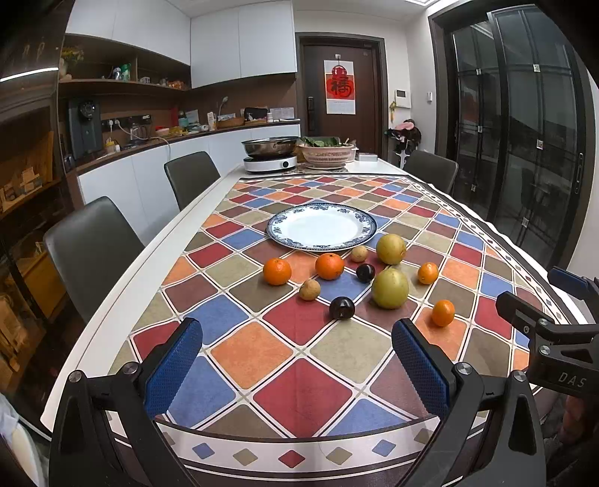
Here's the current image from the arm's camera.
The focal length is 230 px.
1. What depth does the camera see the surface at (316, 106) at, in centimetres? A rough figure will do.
The distance between the lens and the surface at (316, 106) is 213 centimetres.
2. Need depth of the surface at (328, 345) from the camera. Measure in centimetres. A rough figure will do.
The surface at (328, 345) sits 23 centimetres from the camera.
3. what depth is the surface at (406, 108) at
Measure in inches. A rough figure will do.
The surface at (406, 108) appears at a camera distance of 76 inches.
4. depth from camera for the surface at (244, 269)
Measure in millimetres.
The surface at (244, 269) lies at roughly 356 millimetres from the camera.
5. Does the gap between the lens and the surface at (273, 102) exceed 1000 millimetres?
yes
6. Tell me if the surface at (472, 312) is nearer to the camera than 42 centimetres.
yes
